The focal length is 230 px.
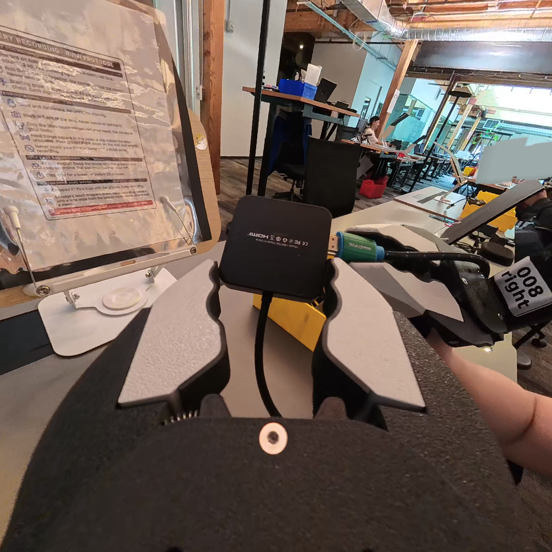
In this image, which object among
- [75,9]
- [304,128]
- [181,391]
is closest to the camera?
[181,391]

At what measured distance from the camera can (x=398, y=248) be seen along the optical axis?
0.551 ft

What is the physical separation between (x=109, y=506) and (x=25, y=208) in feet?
1.145

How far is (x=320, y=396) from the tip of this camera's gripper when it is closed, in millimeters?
306

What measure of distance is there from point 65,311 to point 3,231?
0.696ft

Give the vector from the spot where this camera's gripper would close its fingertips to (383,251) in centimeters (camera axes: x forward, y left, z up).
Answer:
(0.8, -7.2, 0.7)

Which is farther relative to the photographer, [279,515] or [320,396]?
[320,396]

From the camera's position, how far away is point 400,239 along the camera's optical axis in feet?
0.553

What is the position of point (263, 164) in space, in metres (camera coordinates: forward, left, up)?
(2.553, 0.141, 1.231)

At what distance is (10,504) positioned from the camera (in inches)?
8.87

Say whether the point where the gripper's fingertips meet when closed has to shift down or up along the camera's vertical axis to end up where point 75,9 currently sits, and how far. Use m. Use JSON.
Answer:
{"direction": "up", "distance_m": 0.279}

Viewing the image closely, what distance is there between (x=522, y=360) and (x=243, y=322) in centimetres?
198.6

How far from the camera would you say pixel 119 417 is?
56 millimetres

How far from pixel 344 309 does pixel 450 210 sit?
2.156 metres

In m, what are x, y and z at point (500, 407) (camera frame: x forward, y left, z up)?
(0.302, -0.293, -0.172)

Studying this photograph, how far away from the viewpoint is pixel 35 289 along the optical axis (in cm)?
26.4

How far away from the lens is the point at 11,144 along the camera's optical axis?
24.1cm

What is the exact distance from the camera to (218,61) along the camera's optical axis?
2.378 m

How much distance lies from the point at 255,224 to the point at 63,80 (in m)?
0.314

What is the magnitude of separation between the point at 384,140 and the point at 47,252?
16.878 ft

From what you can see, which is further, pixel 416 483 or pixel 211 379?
pixel 211 379

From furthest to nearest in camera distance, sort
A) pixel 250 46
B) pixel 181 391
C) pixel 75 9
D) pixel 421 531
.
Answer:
pixel 250 46, pixel 75 9, pixel 181 391, pixel 421 531

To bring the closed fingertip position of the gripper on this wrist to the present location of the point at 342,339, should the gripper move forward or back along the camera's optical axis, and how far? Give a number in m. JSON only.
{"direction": "back", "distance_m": 0.066}

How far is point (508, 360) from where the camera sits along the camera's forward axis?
520 millimetres

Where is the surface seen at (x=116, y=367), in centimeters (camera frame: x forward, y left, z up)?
(6.7, 4.6, -2.7)

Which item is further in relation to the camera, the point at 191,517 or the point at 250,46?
the point at 250,46

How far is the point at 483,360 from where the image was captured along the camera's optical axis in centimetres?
50.6
